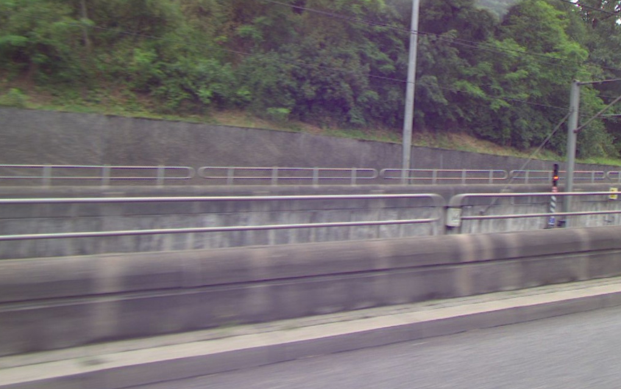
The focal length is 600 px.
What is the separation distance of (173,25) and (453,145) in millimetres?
14264

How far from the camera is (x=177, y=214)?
46.0 ft

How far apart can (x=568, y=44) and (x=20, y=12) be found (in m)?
27.5

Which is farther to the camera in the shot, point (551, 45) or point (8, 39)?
point (551, 45)

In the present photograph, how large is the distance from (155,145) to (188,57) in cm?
448

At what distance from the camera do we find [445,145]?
28435mm

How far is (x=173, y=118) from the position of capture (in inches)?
865

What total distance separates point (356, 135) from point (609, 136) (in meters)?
22.2

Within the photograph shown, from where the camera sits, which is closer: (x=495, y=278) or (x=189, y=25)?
(x=495, y=278)

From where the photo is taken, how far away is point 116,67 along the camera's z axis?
23445 mm

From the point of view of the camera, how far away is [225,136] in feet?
75.3

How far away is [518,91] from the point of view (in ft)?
102

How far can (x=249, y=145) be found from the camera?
76.7 feet

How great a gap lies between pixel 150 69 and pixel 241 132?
4230 mm

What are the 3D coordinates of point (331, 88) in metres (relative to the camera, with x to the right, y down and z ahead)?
(0.98, -4.52, 26.49)

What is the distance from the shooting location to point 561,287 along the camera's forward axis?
653 centimetres

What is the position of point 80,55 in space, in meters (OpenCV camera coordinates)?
(-8.63, -5.04, 23.21)

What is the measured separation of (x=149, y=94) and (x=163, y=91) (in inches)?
26.0

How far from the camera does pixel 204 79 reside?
24.1 meters

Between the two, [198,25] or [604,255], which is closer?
[604,255]

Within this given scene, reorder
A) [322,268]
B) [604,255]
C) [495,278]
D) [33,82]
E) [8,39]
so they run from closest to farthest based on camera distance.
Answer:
[322,268], [495,278], [604,255], [8,39], [33,82]

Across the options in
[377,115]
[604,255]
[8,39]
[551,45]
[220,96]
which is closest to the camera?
[604,255]

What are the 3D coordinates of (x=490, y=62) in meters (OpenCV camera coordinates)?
(11.28, -7.89, 36.35)
